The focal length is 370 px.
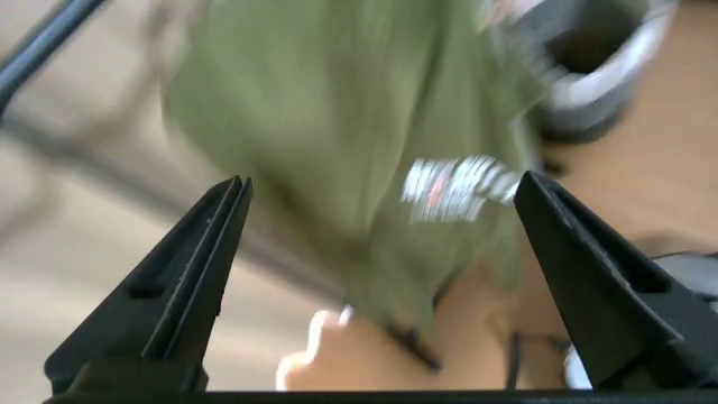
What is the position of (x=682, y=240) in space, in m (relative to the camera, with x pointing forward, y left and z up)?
(0.974, -0.891, -0.110)

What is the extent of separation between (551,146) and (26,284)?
1384 millimetres

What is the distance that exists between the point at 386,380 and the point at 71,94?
1086 mm

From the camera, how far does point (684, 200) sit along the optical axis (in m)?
1.011

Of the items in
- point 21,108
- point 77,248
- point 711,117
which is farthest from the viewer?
point 711,117

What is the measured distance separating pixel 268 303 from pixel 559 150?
106.2 centimetres

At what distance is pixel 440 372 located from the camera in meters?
1.094

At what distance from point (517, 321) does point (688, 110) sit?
0.838m

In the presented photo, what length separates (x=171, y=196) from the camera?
0.692 meters

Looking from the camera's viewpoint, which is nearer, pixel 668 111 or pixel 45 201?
pixel 45 201

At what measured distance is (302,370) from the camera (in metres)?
1.276

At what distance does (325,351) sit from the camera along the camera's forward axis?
1.272 meters

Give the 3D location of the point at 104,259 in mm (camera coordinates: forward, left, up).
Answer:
(650, 446, -107)

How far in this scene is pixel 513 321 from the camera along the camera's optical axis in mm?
1075

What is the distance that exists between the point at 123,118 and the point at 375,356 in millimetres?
989

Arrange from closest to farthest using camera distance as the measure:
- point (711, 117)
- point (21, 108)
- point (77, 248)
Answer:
point (21, 108)
point (77, 248)
point (711, 117)

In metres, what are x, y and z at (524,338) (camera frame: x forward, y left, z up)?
(1.039, -0.490, -0.397)

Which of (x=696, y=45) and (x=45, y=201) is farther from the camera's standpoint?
(x=696, y=45)

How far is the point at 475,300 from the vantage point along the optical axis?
1.145 meters

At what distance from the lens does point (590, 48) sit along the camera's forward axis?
3.855ft

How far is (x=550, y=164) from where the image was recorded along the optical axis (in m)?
1.208

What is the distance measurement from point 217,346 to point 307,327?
400mm

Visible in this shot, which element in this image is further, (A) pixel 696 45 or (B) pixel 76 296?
(A) pixel 696 45
